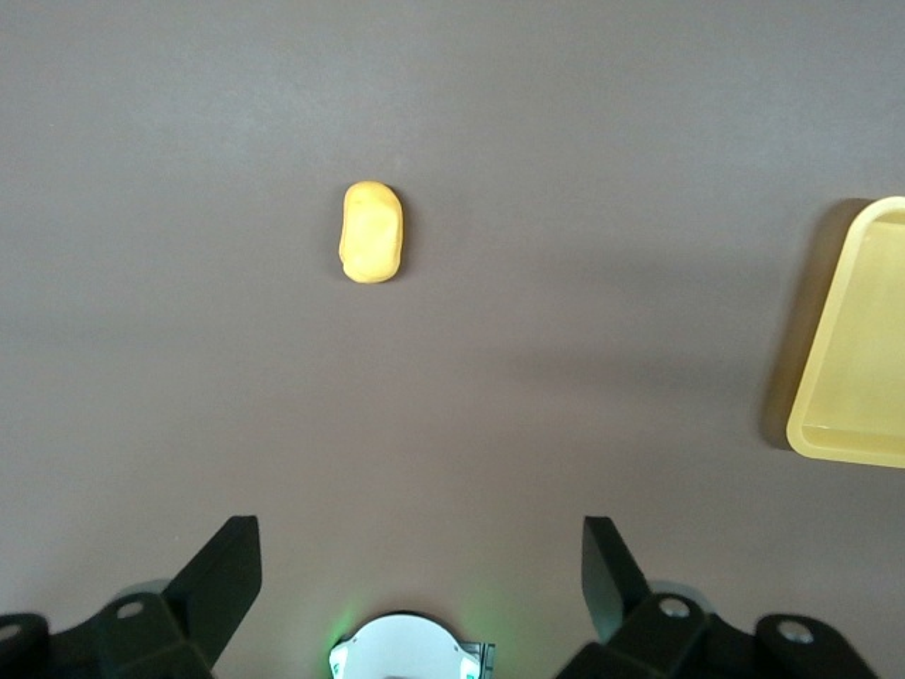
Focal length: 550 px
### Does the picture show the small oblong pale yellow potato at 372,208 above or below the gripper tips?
The small oblong pale yellow potato at 372,208 appears above the gripper tips in the picture.

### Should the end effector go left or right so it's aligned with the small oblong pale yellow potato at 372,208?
Horizontally, the small oblong pale yellow potato at 372,208 is offset from the gripper to the left.

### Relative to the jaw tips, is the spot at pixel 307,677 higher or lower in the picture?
In the picture, the spot at pixel 307,677 appears lower than the jaw tips.

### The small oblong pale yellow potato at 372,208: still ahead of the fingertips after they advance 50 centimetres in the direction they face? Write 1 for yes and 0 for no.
0

